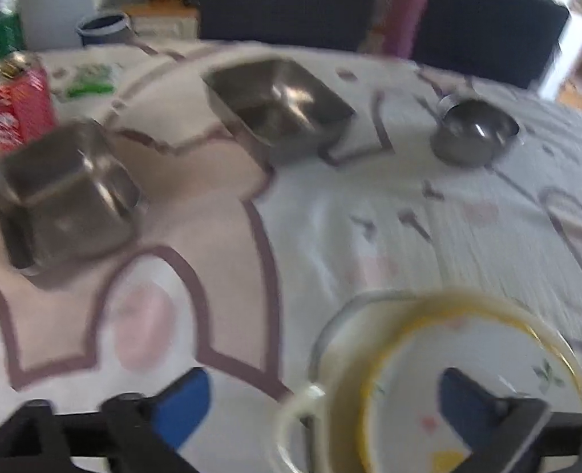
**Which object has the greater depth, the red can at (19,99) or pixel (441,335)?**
red can at (19,99)

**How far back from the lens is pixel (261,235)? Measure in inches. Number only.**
13.1

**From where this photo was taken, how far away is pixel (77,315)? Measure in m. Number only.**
0.267

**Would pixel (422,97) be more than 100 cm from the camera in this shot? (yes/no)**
No

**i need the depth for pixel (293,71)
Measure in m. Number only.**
0.430

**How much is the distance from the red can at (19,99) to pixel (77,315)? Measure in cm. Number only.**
20.0

